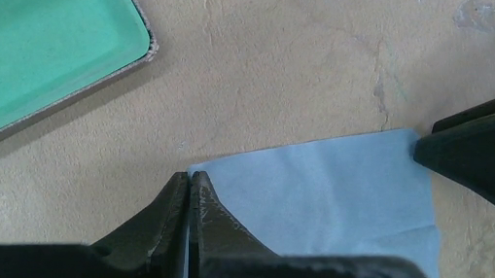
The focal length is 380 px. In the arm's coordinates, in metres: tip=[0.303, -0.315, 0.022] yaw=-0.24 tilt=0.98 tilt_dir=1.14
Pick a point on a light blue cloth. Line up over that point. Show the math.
Light blue cloth: pixel (352, 195)
Going straight down, the gripper lands at: (186, 179)
Error right in the picture ≈ 0.080 m
Error up in the picture ≈ -0.009 m
Picture right, in the arm's axes = (cos(yaw), sin(yaw)) = (cos(-0.24), sin(-0.24)) = (0.971, -0.238)
Picture up, in the arm's axes = (-sin(yaw), cos(yaw)) = (0.238, 0.971)
Move = error right × picture right + error up × picture up = 0.080 × (0.971, -0.238) + (-0.009) × (0.238, 0.971) = (0.076, -0.028) m
Target = tip + move = (0.303, -0.315) + (0.076, -0.028) = (0.379, -0.343) m
Distance to move = √(0.076² + (-0.028)²) = 0.081 m
Already lined up (within 0.02 m)? 0.081 ≥ 0.02, so no
